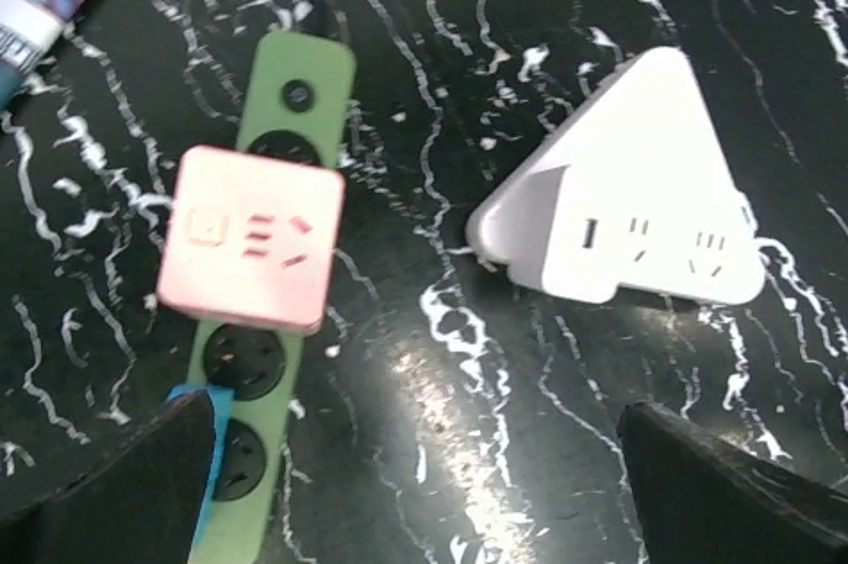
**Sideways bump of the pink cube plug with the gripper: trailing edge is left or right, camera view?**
right

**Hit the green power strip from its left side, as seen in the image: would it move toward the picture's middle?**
yes

